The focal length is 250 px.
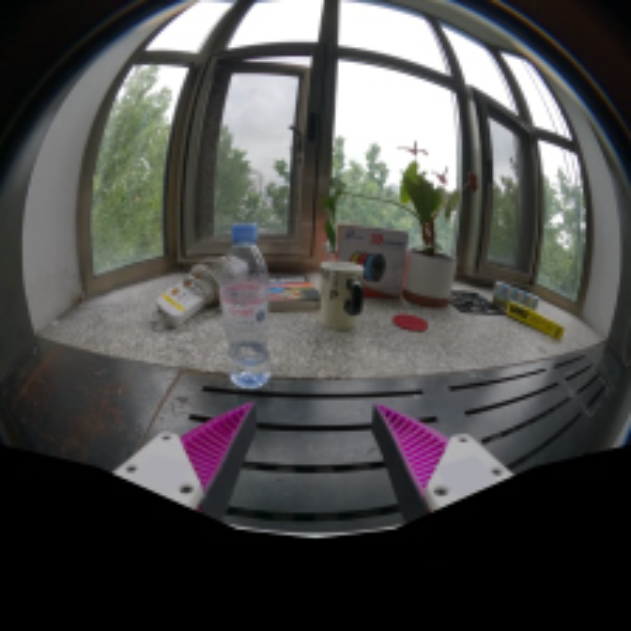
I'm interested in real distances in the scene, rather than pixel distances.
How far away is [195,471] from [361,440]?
217 millimetres

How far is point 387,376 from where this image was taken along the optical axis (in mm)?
371

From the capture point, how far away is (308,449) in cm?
23.7

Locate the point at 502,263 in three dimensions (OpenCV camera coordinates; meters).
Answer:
(1.034, -0.284, 1.045)

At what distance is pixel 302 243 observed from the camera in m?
0.900

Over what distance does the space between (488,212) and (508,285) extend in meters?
0.401

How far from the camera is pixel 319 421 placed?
0.913 ft

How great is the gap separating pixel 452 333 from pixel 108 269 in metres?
1.187

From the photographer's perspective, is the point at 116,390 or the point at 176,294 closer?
the point at 116,390

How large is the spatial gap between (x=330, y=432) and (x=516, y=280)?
52.65 inches

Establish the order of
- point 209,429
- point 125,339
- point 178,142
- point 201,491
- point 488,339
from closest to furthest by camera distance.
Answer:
point 201,491 < point 209,429 < point 125,339 < point 488,339 < point 178,142

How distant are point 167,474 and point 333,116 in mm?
1135

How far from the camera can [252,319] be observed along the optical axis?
0.284m

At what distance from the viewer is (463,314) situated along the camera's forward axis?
65.0cm

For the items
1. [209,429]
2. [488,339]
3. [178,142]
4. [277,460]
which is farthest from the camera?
[178,142]

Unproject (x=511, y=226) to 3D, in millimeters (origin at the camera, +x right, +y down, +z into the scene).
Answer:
(1082, -487, 962)

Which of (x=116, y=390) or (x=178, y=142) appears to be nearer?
(x=116, y=390)

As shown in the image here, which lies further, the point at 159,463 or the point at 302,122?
the point at 302,122

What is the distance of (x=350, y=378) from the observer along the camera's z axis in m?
0.365

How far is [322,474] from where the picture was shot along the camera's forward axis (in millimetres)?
207

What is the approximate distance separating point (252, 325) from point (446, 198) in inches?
29.21

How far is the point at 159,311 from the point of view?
0.466 meters

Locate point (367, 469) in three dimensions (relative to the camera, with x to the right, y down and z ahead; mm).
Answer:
(56, 168, 226)
